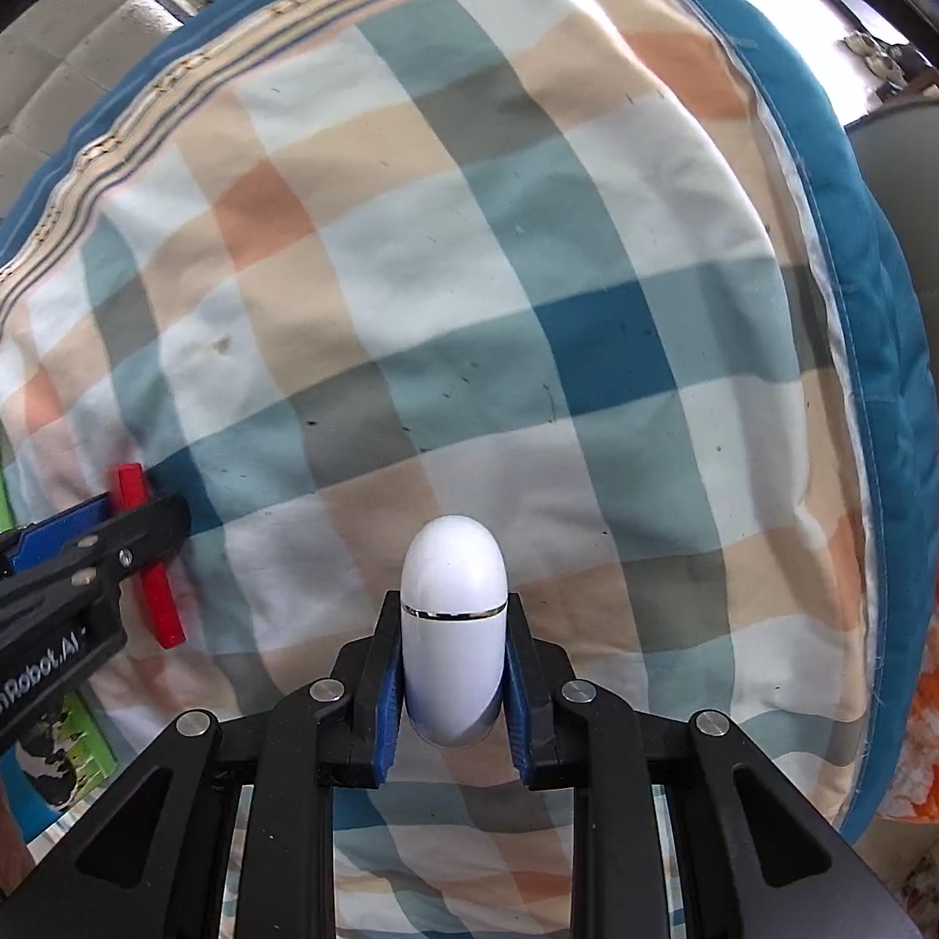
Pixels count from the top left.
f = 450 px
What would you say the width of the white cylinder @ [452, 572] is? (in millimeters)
21

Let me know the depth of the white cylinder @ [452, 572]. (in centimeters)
8.3

